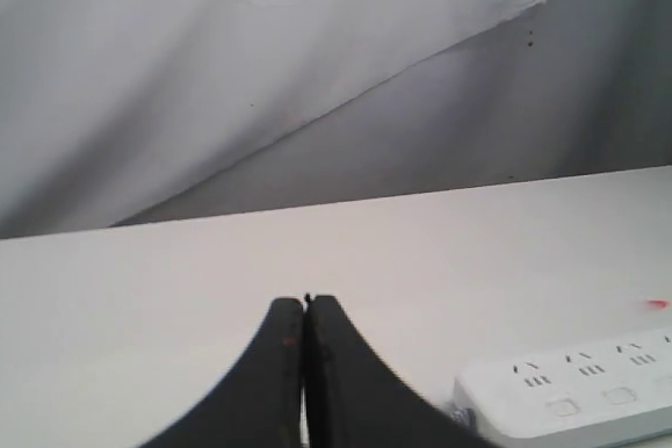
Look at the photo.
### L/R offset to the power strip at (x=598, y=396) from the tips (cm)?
18.9 centimeters right

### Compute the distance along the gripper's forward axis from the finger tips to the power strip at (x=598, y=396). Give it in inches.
7.9 inches

